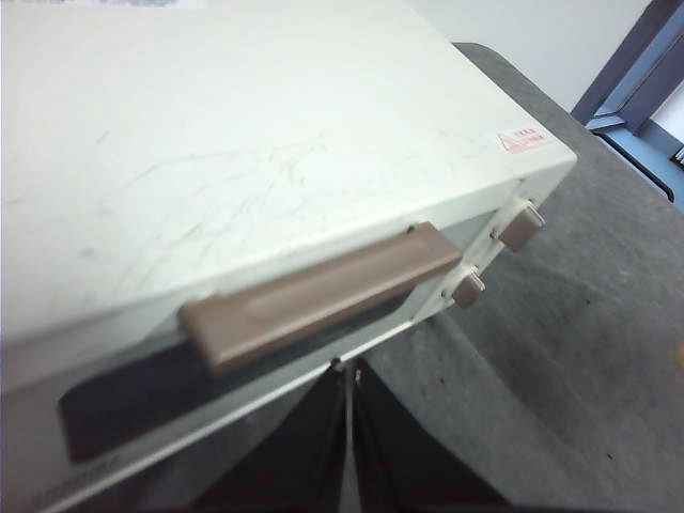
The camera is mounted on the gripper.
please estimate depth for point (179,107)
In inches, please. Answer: 8.6 in from the camera.
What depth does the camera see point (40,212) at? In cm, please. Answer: Somewhere near 16.1 cm.
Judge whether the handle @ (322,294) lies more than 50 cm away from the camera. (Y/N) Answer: N
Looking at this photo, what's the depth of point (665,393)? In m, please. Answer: Around 0.514 m.
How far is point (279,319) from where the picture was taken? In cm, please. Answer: It's roughly 18.1 cm from the lens.
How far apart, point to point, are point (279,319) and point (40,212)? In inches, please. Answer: Around 3.4 in, point to point.
